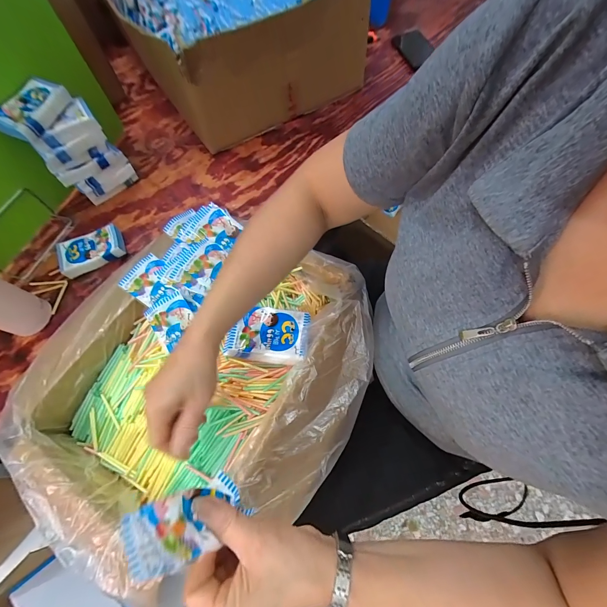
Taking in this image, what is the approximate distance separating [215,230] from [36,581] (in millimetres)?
699

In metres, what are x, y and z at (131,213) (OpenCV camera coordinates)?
(-0.361, -0.188, 0.619)

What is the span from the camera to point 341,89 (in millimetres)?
747

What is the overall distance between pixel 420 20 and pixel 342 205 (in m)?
0.991

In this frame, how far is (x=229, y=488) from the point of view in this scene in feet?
0.889

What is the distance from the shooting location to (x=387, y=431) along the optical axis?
490 mm

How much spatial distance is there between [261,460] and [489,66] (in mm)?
387

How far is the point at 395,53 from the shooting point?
0.802m

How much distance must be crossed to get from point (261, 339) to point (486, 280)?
28.7cm

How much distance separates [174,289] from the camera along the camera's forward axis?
1.440 feet

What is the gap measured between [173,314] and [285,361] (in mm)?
175

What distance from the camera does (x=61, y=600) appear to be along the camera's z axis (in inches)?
20.62

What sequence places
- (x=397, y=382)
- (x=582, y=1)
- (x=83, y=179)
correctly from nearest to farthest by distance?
1. (x=582, y=1)
2. (x=397, y=382)
3. (x=83, y=179)

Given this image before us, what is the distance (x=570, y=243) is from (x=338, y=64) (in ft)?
2.412

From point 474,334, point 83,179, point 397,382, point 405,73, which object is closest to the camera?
point 474,334

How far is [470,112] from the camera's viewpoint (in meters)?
0.183

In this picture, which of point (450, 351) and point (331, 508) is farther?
point (331, 508)

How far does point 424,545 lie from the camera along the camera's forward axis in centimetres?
25.9

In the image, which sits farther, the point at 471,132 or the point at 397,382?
the point at 397,382

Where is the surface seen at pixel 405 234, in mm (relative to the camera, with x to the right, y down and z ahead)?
(92, -62, 266)

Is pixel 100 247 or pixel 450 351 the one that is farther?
pixel 100 247

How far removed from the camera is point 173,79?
0.604 metres

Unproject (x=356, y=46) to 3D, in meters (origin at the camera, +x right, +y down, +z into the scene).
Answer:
(0.122, -0.586, 0.675)
